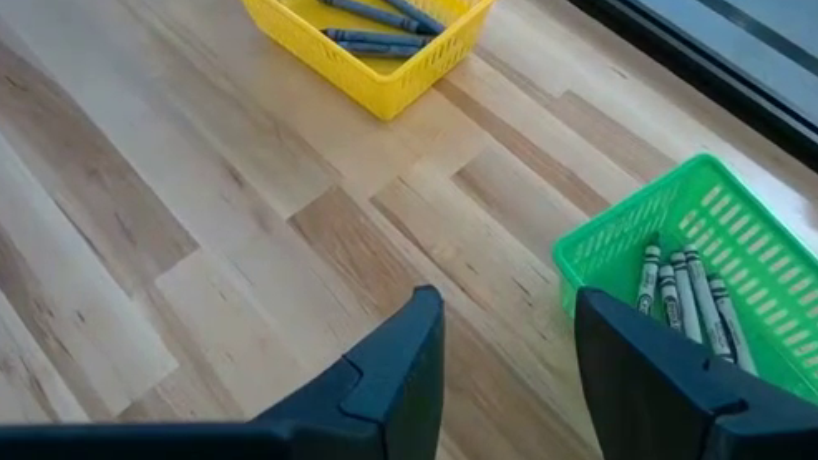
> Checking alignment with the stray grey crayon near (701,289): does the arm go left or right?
right
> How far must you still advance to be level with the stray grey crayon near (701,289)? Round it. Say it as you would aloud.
seventeen centimetres
